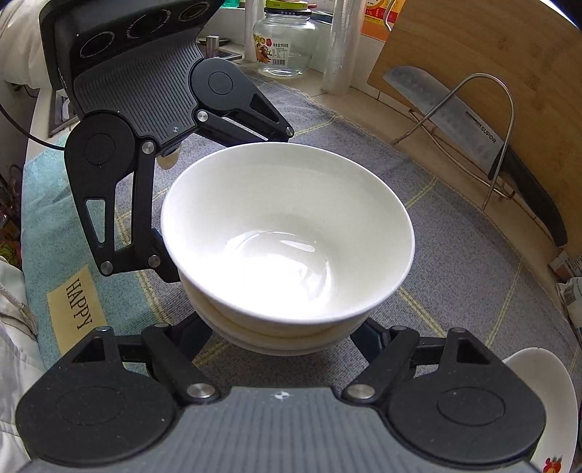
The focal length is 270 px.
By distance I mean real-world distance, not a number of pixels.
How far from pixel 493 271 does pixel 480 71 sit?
227 millimetres

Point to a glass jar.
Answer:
(286, 47)

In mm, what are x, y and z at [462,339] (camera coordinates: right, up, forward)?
(63, -32, 75)

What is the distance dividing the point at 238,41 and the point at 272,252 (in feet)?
2.280

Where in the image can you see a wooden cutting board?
[491, 47]

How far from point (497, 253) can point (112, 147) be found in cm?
34.8

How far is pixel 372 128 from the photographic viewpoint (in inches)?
13.03

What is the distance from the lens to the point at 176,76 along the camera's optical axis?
0.427 feet

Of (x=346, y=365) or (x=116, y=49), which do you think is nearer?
(x=116, y=49)

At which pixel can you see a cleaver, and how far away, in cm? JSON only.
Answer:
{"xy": [455, 113], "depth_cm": 23.2}

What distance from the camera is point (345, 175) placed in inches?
5.41

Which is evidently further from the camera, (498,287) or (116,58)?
(498,287)

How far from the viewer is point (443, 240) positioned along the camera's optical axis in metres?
0.229

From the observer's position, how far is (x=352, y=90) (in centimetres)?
40.9

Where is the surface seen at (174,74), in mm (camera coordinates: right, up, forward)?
(-65, 105, 129)

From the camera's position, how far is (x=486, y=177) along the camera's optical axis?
26.4cm

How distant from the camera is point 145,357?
8.4cm

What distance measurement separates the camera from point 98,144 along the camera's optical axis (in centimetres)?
11.1

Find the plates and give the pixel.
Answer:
(546, 400)

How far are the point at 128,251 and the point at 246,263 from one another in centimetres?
6.5

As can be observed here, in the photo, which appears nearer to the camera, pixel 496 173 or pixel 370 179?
pixel 370 179

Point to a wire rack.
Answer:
(502,120)
